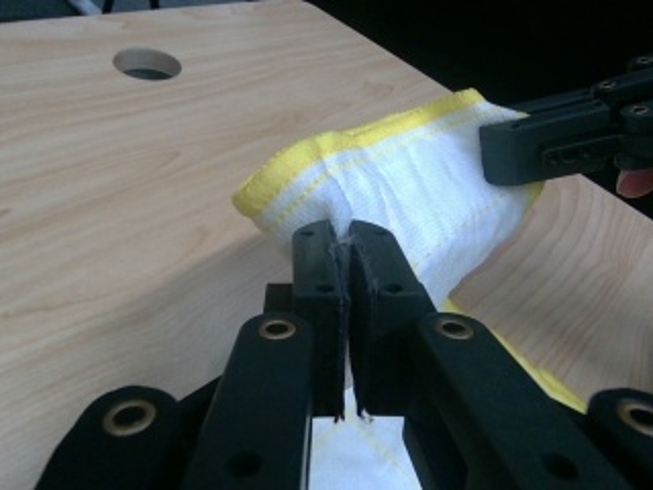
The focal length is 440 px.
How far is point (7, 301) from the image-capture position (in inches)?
6.92

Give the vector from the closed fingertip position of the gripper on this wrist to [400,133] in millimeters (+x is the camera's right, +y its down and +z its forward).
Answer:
(22, -40, 40)

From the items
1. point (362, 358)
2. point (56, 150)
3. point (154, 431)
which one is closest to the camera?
point (154, 431)

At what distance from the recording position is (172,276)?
207 millimetres

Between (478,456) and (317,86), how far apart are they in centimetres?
36.1

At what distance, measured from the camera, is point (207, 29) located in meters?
0.396

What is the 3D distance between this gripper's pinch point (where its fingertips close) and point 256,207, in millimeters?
30

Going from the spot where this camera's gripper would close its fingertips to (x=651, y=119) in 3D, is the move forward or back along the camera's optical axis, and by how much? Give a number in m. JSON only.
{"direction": "forward", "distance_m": 0.033}

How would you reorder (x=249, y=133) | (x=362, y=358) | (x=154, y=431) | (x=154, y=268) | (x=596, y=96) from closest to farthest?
1. (x=154, y=431)
2. (x=362, y=358)
3. (x=596, y=96)
4. (x=154, y=268)
5. (x=249, y=133)

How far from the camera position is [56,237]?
203mm

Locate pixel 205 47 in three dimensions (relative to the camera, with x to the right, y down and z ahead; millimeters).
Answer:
(-104, -168, 370)

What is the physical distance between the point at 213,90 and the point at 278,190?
0.243 metres

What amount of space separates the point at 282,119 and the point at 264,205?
221 mm

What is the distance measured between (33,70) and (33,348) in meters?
0.216

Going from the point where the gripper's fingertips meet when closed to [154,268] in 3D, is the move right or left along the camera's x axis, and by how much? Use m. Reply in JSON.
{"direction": "left", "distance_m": 0.086}

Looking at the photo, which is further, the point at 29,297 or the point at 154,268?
the point at 154,268

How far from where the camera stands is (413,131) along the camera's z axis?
6.09 inches

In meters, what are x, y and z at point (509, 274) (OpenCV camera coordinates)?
(0.111, 0.018, 0.278)

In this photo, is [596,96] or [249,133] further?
[249,133]

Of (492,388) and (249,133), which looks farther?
(249,133)

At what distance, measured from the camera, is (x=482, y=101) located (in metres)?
0.166

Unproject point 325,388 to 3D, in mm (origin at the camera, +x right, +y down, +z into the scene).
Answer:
(0, 27, 82)

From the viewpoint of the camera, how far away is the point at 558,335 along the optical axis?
25.4 centimetres

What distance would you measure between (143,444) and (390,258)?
57mm

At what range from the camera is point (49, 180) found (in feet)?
0.742

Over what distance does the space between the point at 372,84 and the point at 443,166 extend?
0.912ft

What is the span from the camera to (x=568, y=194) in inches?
14.42
